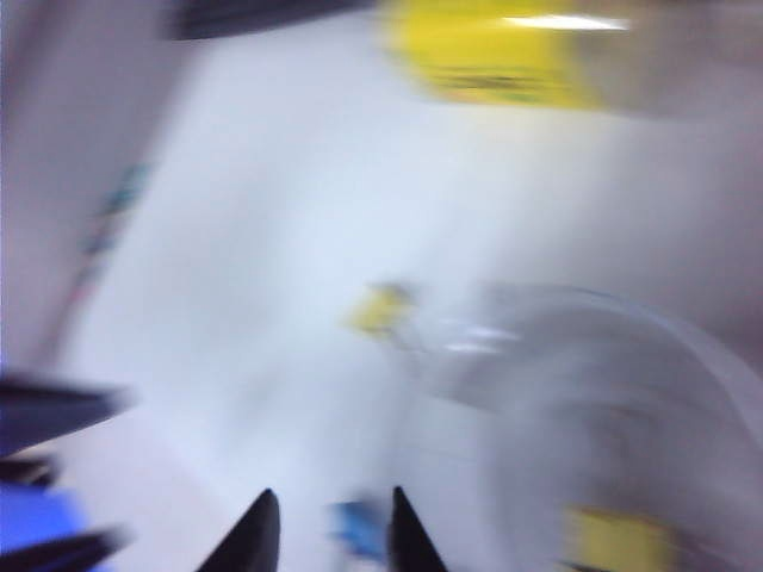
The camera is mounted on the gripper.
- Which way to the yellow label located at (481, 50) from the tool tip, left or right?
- Right, as far as I can tell.
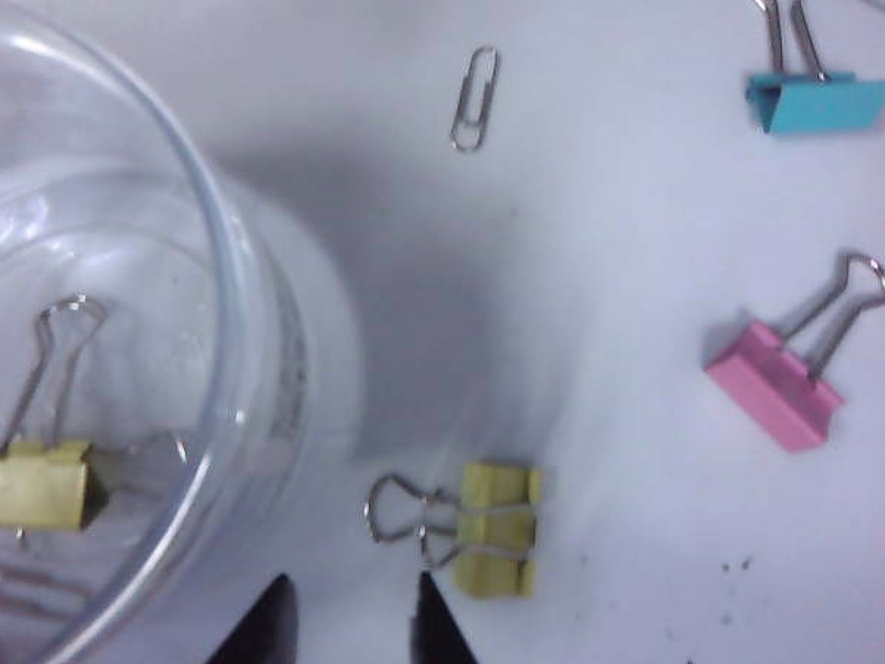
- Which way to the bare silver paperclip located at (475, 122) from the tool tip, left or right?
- Right, as far as I can tell.
